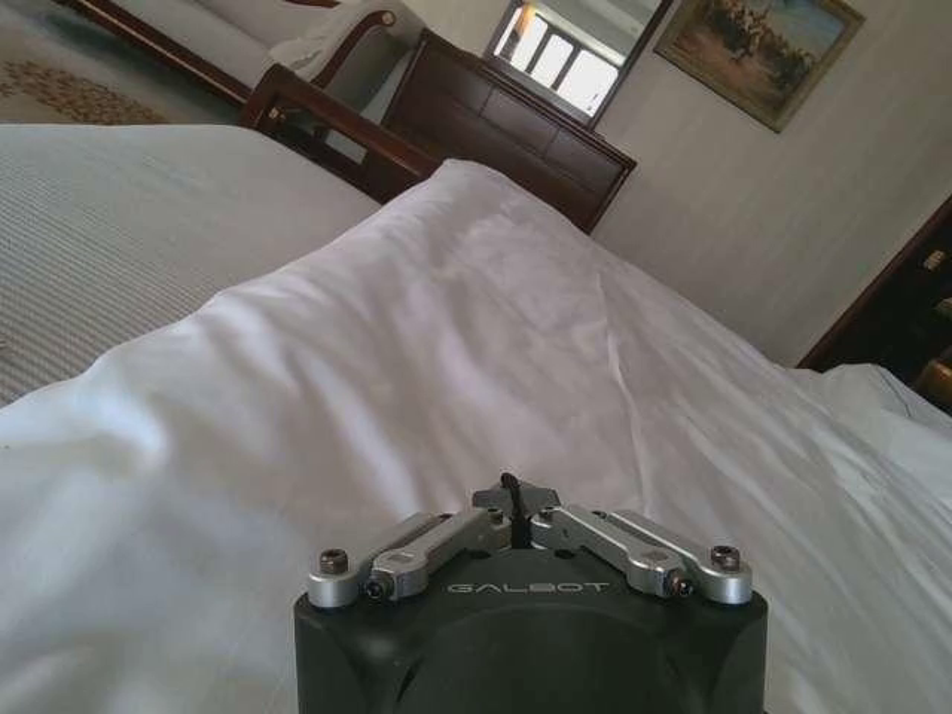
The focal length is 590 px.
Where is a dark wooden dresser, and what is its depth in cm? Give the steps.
Position in the image: (457, 107)
Edges: (405, 76), (608, 203)
Span in the image = √((608 − 405)² + (203 − 76)²) = 239 px
Real span ≈ 113.6 cm
Depth = focal length × real span ÷ span in the image = 590 × 113.6 ÷ 239 = 280.4 cm
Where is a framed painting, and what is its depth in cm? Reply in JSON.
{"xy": [762, 52], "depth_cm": 295.8}
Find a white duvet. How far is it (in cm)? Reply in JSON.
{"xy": [461, 342], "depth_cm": 44.1}
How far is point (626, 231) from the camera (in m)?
3.345
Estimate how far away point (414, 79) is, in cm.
274.2
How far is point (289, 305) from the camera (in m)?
0.360
